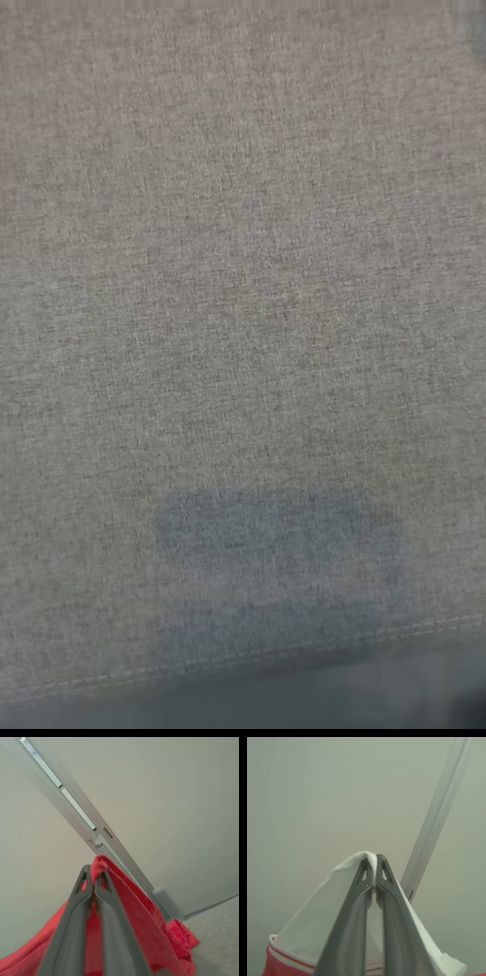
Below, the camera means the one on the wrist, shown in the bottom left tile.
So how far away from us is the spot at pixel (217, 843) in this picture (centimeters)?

49.0

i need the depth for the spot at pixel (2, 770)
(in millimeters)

358

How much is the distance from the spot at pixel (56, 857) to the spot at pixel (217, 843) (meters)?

0.446

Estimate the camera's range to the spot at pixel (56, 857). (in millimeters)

471

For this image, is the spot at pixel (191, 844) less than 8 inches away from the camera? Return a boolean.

False

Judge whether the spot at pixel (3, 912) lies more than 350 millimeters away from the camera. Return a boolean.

True

